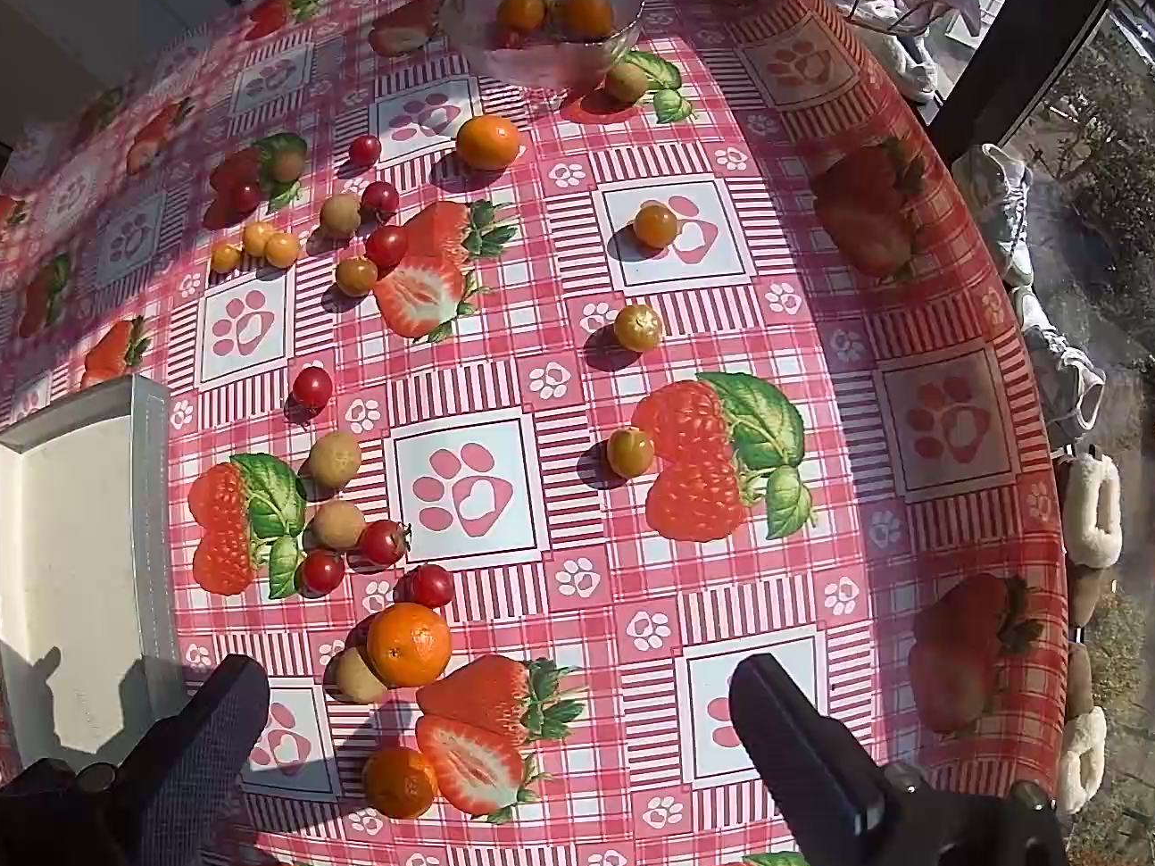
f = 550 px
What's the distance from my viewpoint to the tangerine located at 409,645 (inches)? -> 9.2 in
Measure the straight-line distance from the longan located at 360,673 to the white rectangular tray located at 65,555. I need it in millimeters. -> 270 mm
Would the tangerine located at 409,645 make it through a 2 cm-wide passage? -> no
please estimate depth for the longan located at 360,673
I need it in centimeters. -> 24.6 cm
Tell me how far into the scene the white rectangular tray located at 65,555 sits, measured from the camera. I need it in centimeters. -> 31.6 cm
